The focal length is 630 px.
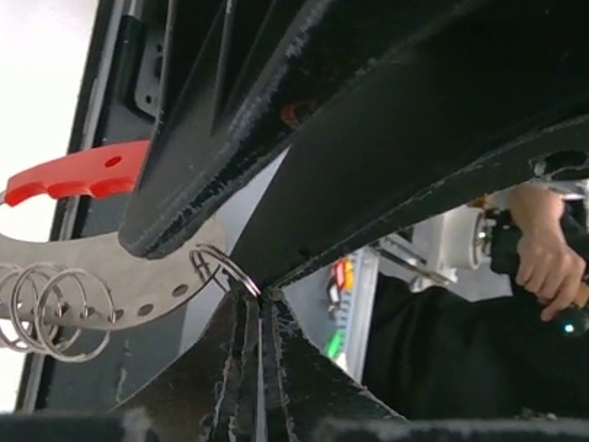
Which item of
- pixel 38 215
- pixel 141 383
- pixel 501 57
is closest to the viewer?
pixel 501 57

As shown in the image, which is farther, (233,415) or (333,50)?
(333,50)

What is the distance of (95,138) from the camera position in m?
0.421

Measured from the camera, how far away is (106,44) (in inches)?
16.66

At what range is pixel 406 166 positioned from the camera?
13.0 cm

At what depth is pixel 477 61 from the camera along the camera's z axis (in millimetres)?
126

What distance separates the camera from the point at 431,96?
0.131 metres

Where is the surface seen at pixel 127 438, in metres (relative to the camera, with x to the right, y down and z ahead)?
(-0.009, 0.011, 0.033)

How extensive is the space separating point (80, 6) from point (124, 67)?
5.3 cm

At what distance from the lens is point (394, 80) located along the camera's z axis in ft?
0.454

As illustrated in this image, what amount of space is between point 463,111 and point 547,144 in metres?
0.017

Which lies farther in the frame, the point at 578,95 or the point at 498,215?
the point at 498,215

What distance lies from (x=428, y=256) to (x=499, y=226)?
13.0cm

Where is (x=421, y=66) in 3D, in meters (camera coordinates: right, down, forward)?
(0.027, -0.033, 0.135)

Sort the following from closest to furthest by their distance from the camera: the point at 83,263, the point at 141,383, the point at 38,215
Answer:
the point at 83,263, the point at 38,215, the point at 141,383

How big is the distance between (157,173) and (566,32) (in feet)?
0.279

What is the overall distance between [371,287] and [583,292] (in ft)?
1.179

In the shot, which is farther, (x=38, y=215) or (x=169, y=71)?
(x=38, y=215)

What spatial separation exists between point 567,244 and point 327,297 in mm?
485

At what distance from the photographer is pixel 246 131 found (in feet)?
0.377

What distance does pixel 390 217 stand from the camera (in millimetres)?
134

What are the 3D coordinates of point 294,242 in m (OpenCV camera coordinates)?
(0.000, 0.005, 0.146)

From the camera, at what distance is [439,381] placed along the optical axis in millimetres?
1017
